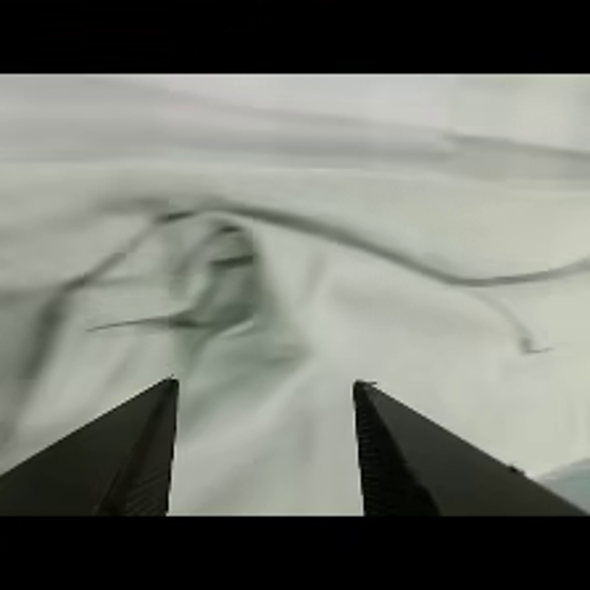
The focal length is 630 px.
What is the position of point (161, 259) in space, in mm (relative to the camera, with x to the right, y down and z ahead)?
(-38, -15, 213)

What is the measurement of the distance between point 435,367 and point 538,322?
6.7 cm

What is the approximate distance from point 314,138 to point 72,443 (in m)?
0.161

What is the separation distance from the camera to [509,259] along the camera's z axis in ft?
0.966

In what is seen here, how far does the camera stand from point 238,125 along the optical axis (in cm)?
20.5

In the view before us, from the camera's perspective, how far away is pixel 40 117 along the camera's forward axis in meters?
0.180

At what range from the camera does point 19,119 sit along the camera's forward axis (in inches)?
7.00

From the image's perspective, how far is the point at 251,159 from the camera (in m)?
0.212

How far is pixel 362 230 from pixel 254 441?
3.80 inches

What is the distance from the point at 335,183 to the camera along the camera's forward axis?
0.231 meters

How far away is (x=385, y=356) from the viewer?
0.279 meters

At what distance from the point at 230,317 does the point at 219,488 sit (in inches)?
3.05

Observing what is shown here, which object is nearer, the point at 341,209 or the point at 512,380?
the point at 341,209

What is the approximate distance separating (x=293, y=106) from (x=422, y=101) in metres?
0.056

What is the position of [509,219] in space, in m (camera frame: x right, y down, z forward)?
(0.105, -0.038, 0.284)

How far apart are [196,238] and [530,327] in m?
0.192

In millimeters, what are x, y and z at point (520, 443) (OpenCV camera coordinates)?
(138, 78, 355)

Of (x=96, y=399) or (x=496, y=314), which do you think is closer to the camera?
(x=96, y=399)

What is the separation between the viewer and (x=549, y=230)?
0.986 feet

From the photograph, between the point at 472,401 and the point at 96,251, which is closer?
the point at 96,251

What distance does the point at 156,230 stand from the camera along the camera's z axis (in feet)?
0.682
